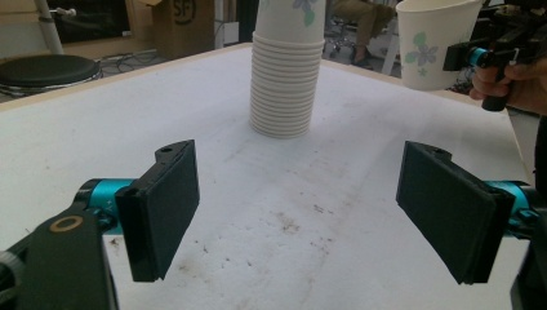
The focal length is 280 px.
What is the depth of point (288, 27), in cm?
25.2
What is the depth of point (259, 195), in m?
0.23
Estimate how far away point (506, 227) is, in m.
0.07
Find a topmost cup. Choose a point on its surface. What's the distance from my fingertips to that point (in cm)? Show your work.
Where the fingertips would meet: at (297, 173), depth: about 11.4 cm
Topmost cup: at (289, 18), depth: about 24.8 cm
Ahead = object depth - fingertip depth = 24.8 - 11.4 = 13.4 cm
Right of the fingertips: about 0.5 cm
Down from the fingertips: about -12.8 cm
Total distance = sqrt(ahead^2 + right^2 + down^2) = sqrt(13.4^2 + 0.5^2 + (-12.8)^2) = 18.5 cm
